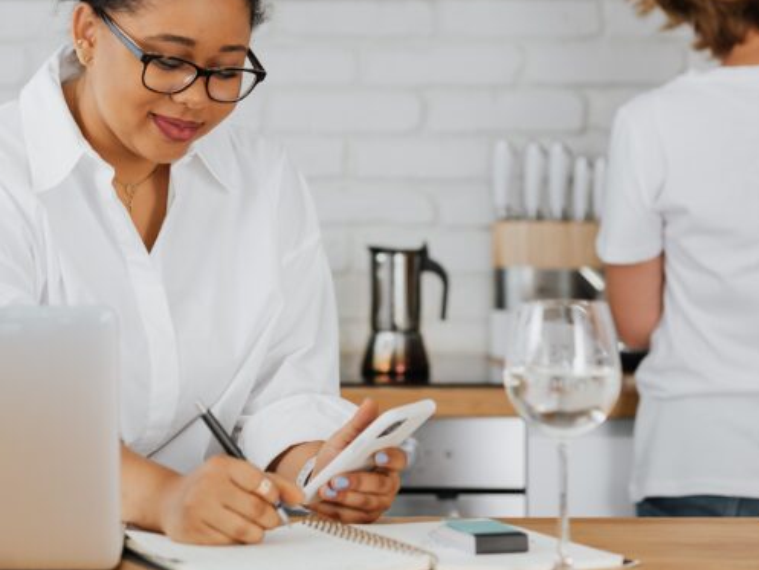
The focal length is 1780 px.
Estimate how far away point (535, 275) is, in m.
3.26
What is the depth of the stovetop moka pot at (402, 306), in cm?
306.6
